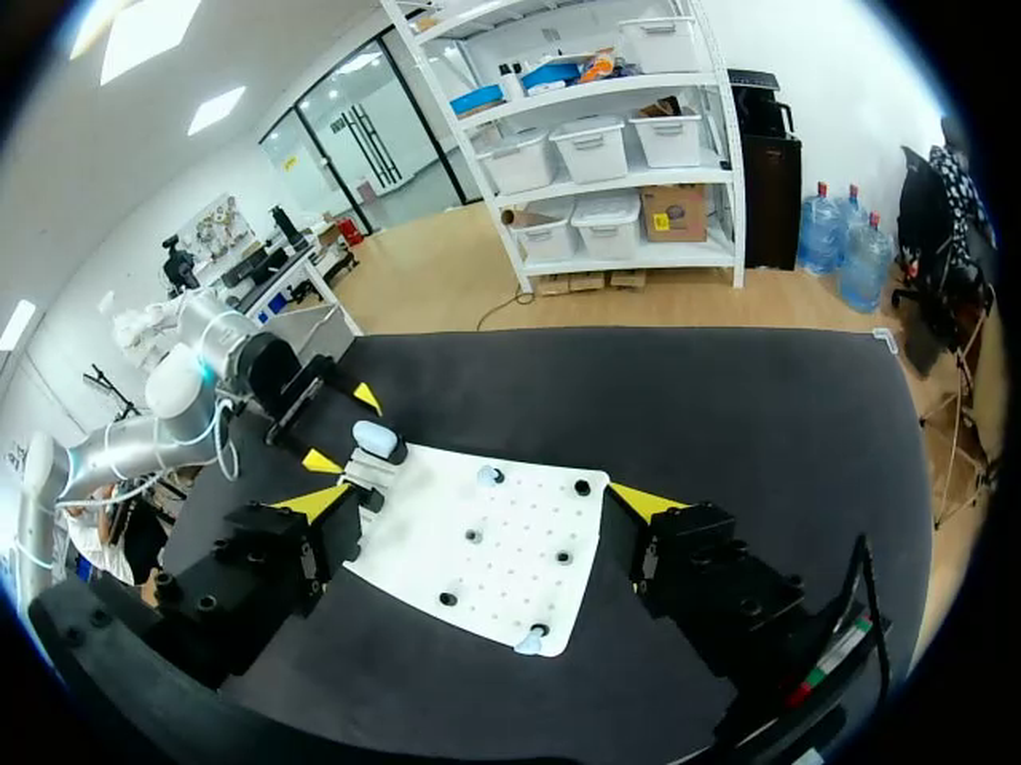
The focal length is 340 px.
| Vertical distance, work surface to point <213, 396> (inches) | 6.0 |
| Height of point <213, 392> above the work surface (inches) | 6.1 |
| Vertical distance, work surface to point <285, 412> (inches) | 4.1 |
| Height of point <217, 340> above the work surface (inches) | 8.1 |
